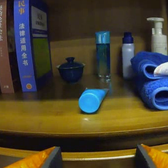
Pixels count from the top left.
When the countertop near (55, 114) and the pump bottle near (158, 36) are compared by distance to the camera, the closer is the countertop.
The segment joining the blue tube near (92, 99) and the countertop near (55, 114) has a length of 63mm.
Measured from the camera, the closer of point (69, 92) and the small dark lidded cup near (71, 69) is point (69, 92).
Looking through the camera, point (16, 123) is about 215mm away.
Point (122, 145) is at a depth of 171mm.
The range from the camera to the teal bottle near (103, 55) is 410mm.
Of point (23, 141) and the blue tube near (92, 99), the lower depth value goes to point (23, 141).
